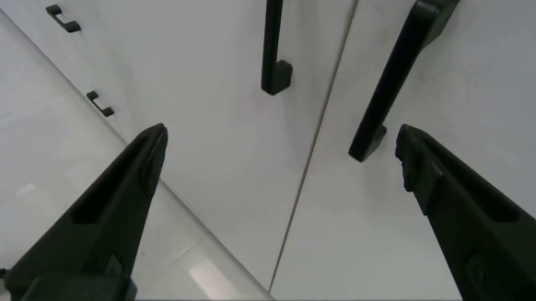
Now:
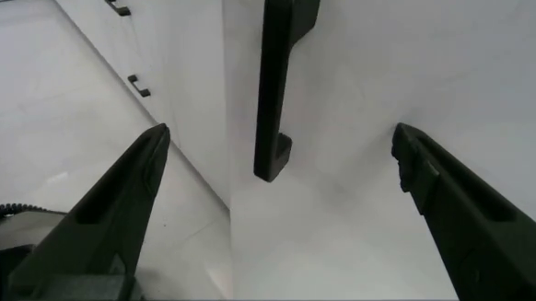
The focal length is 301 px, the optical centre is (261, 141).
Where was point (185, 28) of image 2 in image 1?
[145, 56]
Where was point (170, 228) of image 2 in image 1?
[151, 256]
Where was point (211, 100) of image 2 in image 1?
[183, 134]
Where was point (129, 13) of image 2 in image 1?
[78, 28]
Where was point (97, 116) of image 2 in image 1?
[57, 135]
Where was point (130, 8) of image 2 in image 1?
[79, 23]
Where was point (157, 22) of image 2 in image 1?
[112, 44]
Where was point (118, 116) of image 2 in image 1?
[81, 133]
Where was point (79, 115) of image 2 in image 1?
[36, 135]
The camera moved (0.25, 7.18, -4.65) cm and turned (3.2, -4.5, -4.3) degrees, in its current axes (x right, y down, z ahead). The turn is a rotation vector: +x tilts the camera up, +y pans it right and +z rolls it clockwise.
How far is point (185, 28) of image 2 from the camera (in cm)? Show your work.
In image 1: (145, 56)
Lens distortion: small
With the camera's turn undone = (145, 56) rotated by (-3.2, 4.5, 4.3) degrees = (179, 69)
Disparity in y = 69 - 28 = 41 px
Pixels from centre = 69 - 141 = -72 px
Depth = (focal length · move down - pixels from centre · move ahead) / disparity = (301 · 7.18 - (-72) · (-4.65)) / 41 = (2161.18 - 334.8) / 41 = 1826.38 / 41 = 44.5 cm
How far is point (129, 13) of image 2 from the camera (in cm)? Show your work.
In image 1: (78, 28)
Lens distortion: small
With the camera's turn undone = (78, 28) rotated by (-3.2, 4.5, 4.3) degrees = (120, 39)
Disparity in y = 39 - 13 = 26 px
Pixels from centre = 39 - 141 = -102 px
Depth = (focal length · move down - pixels from centre · move ahead) / disparity = (301 · 7.18 - (-102) · (-4.65)) / 26 = (2161.18 - 474.3) / 26 = 1686.88 / 26 = 64.9 cm
